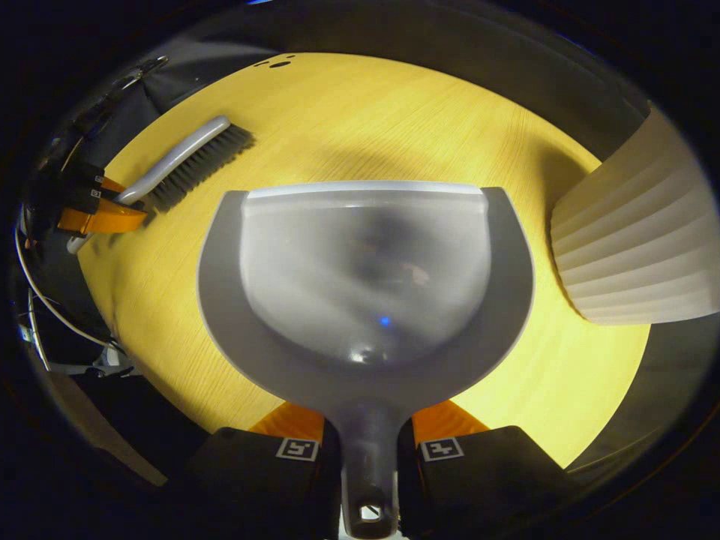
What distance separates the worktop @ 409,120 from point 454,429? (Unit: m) 0.347 m
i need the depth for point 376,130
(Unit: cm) 24.6 cm
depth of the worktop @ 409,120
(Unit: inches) 9.9 in
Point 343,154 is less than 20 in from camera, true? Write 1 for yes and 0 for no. 1
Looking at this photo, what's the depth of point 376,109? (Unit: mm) 249 mm
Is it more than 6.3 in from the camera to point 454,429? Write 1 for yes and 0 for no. 0
